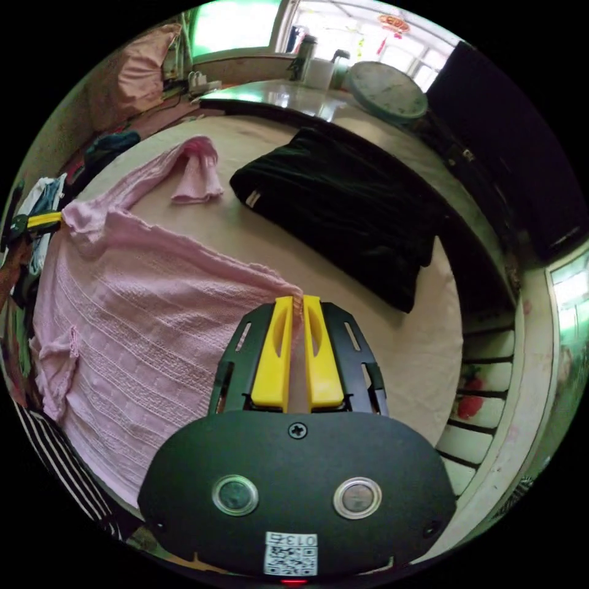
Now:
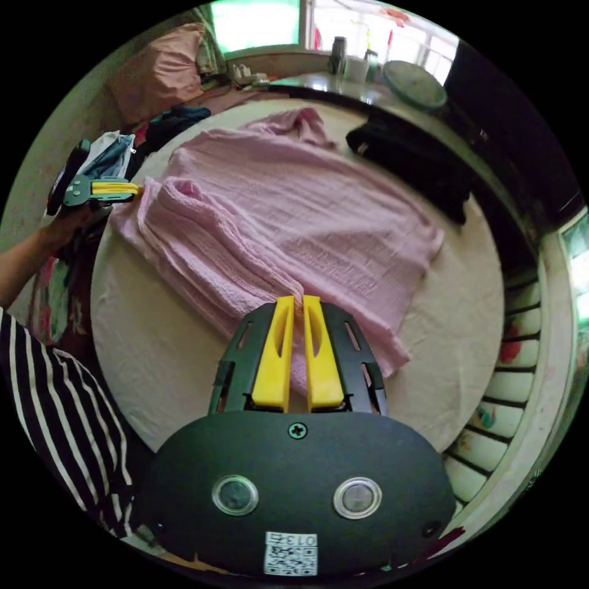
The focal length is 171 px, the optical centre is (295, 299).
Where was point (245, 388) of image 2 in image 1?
on the gripper
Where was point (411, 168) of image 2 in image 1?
[329, 226]
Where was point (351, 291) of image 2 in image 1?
hidden
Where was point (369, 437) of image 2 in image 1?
on the gripper
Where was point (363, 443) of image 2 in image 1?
on the gripper
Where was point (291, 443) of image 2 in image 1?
on the gripper
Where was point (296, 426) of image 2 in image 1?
on the gripper
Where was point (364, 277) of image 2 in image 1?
hidden
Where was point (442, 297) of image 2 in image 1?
hidden
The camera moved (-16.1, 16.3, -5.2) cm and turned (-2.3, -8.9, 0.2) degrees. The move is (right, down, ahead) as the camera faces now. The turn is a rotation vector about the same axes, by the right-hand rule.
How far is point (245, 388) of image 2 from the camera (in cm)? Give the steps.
Same point in image 1: it moves with the camera, so can't triangulate
Depth by eye ≈ 6.2 cm
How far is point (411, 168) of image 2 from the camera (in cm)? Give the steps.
Same point in image 1: (329, 226)
Lens distortion: too large to triangulate
Depth by eye ≈ 23.3 cm
